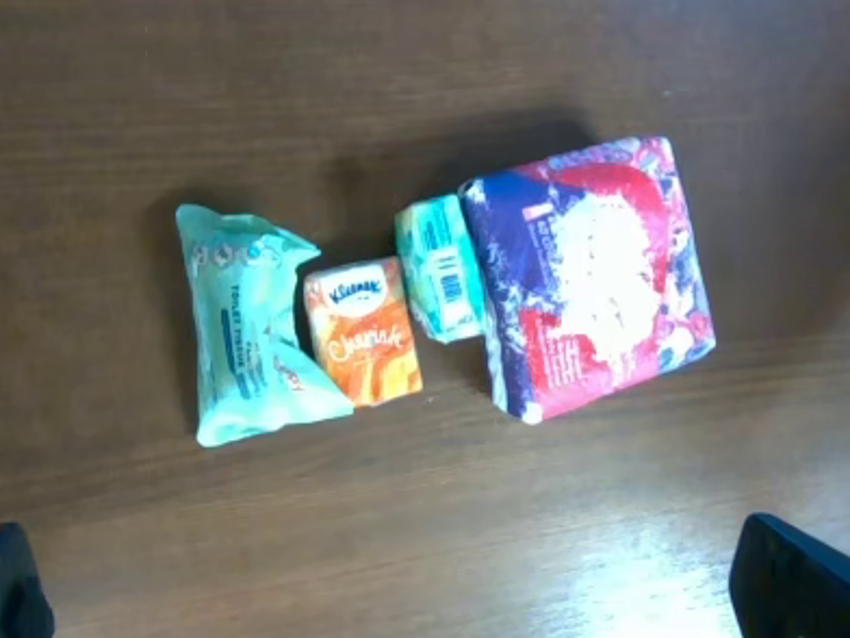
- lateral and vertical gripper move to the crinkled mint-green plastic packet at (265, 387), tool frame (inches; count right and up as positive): -2.5, -4.7
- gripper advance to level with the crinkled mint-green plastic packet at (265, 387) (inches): 9.1
